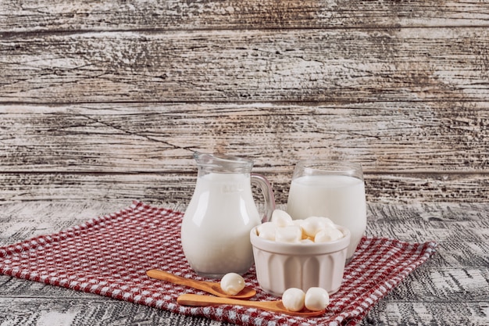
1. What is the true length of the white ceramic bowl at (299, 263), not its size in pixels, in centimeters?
8 centimeters.
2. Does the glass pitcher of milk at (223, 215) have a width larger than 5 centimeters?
Yes.
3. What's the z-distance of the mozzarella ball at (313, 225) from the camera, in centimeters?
90 centimeters.
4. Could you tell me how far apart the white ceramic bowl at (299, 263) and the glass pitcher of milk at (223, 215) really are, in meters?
0.10 meters.
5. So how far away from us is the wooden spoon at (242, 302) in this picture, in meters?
0.85 meters.
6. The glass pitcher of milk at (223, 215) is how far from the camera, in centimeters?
94 centimeters.
